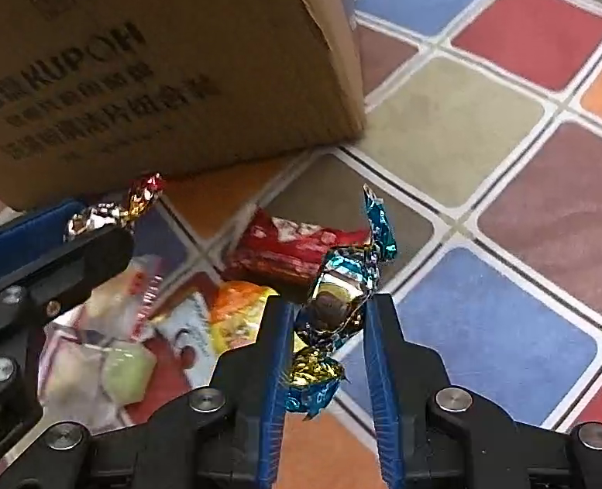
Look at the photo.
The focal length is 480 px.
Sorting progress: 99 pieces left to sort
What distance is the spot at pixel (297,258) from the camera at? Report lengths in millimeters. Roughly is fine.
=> 171 millimetres
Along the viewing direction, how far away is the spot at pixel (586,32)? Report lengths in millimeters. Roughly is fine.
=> 190 millimetres
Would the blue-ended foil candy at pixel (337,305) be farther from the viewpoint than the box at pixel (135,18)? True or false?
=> false
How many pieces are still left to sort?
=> 99 pieces
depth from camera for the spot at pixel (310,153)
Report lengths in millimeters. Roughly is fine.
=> 214 millimetres
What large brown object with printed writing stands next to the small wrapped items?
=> Box
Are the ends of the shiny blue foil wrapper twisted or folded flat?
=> Twisted
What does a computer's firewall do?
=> It monitors network traffic and blocks connections that its rules do not allow.
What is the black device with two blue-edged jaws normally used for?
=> It is used for gripping and picking up objects.
